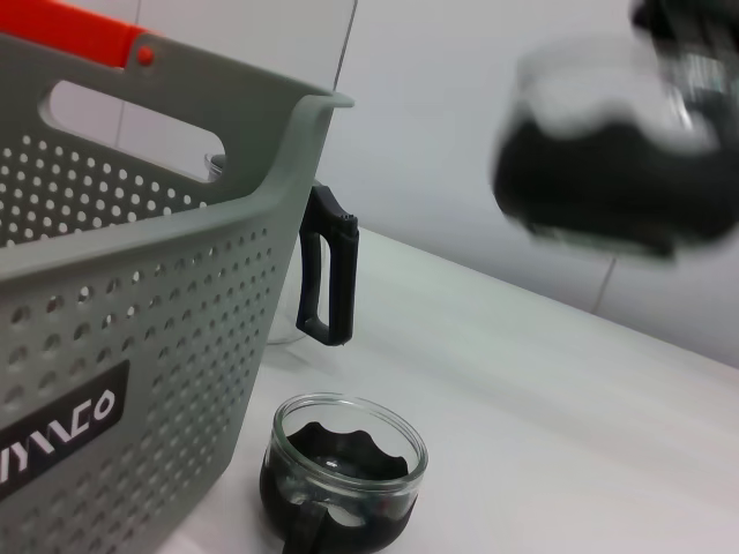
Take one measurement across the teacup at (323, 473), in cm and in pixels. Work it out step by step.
Physical size: about 7.4 cm
Opposite edges: (260, 473), (423, 473)
Size in pixels = 423 - 260 = 163 px
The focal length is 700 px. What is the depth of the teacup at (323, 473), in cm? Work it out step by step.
Distance = focal length * physical size / size in pixels = 700 * 7.4 / 163 = 31.8 cm
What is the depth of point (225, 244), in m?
0.239
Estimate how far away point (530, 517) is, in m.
0.397
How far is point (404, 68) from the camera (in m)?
0.867
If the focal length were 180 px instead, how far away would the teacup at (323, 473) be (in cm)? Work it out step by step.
Distance = focal length * physical size / size in pixels = 180 * 7.4 / 163 = 8.2 cm
